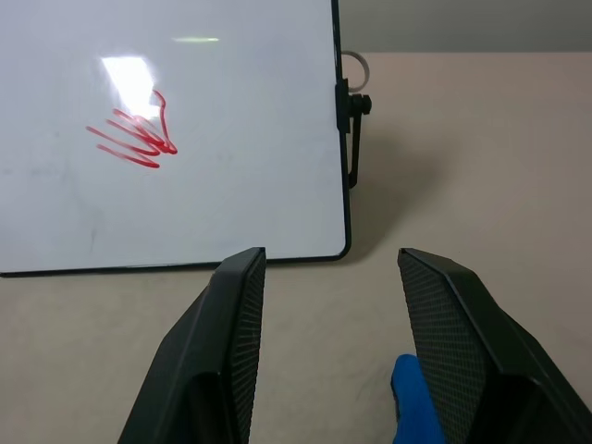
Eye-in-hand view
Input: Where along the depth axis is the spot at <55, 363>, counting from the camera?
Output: 0.228 m
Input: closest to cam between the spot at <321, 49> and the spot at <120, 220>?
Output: the spot at <321, 49>
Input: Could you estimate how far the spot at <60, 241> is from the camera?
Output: 0.278 m
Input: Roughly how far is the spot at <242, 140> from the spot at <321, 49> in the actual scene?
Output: 0.078 m
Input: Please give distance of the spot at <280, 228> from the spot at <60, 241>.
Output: 0.170 m
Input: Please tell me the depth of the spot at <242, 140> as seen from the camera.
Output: 0.250 m
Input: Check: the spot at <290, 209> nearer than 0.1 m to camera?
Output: no
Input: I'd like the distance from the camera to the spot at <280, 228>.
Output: 0.262 m
